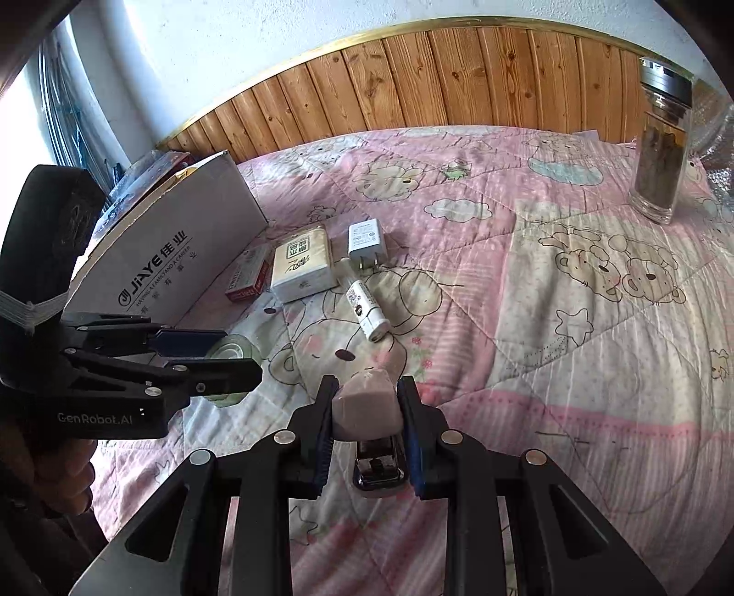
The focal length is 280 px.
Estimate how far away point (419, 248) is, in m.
0.239
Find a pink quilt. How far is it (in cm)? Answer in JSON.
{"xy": [567, 325], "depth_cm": 15.3}
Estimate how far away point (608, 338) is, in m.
0.135
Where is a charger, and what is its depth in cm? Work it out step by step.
Pixel: (368, 249)
Opposite edges: (348, 247), (384, 240)
Span in the image = √((384 − 348)² + (247 − 240)²) = 37 px
Real span ≈ 3.1 cm
Depth = focal length × real span / span in the image = 280 × 3.1 / 37 = 23.5 cm
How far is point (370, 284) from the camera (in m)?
0.228
